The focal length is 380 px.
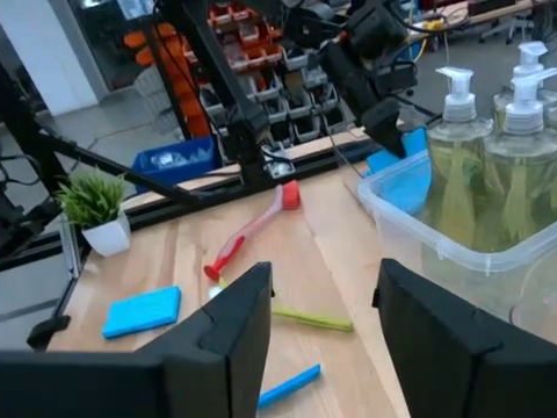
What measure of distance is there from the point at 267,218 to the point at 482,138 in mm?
400

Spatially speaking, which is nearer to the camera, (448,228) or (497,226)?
(497,226)

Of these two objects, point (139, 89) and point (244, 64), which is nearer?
point (244, 64)

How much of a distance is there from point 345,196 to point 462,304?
626mm

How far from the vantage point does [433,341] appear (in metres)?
0.071

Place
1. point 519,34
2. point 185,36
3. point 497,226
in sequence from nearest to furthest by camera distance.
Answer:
point 497,226
point 185,36
point 519,34

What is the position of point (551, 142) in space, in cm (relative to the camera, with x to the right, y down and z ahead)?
(22.6, -5.5, 30.1)

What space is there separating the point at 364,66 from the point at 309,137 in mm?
1903

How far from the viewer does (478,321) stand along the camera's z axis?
0.067 metres

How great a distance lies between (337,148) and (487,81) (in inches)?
125.73

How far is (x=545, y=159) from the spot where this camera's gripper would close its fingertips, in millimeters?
291

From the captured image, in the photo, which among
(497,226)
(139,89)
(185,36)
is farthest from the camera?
(139,89)

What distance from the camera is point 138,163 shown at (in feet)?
8.152

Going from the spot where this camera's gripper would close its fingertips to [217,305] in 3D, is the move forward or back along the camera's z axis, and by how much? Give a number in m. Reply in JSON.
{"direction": "back", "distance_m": 0.034}

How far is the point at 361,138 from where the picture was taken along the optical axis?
2.804 feet

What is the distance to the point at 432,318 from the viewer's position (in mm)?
71

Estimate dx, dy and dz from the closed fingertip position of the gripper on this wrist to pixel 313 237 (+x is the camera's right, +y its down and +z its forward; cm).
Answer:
(4.6, 2.7, 49.8)

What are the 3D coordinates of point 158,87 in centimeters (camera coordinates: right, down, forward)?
(-84.8, -85.8, 264.3)

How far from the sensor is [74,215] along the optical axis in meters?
0.662

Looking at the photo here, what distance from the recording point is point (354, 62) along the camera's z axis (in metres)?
0.542

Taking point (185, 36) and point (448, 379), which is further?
point (185, 36)

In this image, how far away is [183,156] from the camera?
249.0 cm

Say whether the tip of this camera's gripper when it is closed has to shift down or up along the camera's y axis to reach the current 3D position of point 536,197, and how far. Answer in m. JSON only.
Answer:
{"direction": "up", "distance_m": 0.029}

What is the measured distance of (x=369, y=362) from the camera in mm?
393

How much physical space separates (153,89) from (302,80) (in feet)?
3.582

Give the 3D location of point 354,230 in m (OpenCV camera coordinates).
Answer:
(0.123, 0.034, 0.599)

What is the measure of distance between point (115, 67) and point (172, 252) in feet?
16.697
